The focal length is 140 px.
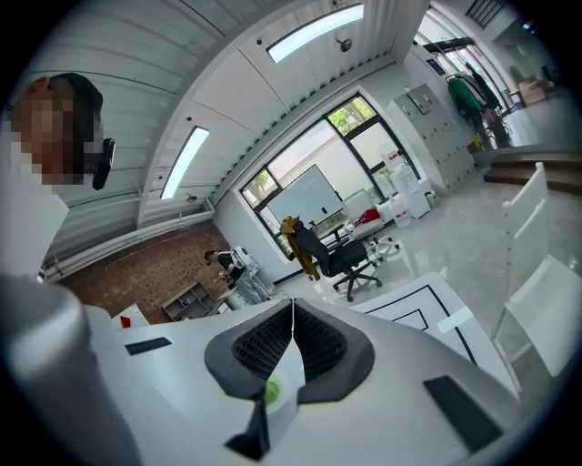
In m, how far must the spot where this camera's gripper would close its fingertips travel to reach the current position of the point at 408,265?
1.787

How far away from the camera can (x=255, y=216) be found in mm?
3245

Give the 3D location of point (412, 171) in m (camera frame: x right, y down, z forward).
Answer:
(1.822, -0.926, 1.593)

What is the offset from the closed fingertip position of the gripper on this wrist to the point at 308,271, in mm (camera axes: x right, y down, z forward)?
(210, 427, 1540)

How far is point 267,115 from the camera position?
6.147 feet

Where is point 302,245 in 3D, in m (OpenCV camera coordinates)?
(0.108, 0.134, 1.445)

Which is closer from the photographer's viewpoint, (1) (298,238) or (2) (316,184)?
(1) (298,238)

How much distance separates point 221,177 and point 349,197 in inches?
103.45

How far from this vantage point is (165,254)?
2.079 metres

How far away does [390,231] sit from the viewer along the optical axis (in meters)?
2.106

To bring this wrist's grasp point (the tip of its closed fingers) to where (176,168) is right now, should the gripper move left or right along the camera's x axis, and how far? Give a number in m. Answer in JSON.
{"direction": "left", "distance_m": 1.365}

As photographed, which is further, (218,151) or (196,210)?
(196,210)

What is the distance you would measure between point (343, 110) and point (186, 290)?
4.540 m

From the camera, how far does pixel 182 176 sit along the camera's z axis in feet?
4.691

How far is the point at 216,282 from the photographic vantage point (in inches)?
106.14

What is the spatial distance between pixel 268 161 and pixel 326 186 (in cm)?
154.6

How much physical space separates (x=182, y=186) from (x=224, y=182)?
39.68 inches

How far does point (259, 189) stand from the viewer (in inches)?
123.39

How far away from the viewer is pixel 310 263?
163.0 centimetres

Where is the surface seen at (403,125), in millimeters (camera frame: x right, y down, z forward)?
(1808, -1750, 1526)

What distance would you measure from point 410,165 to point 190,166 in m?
3.981

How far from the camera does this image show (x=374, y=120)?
6.575ft

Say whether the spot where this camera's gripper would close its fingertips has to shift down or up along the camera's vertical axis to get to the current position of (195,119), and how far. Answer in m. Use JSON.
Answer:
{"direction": "up", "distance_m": 1.402}

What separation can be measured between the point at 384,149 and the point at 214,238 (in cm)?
399.4

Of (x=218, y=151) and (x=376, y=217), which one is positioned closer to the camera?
(x=376, y=217)

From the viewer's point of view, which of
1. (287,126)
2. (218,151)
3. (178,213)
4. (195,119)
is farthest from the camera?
(178,213)

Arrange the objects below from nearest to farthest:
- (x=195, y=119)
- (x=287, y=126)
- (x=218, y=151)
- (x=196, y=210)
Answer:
(x=195, y=119) → (x=218, y=151) → (x=287, y=126) → (x=196, y=210)
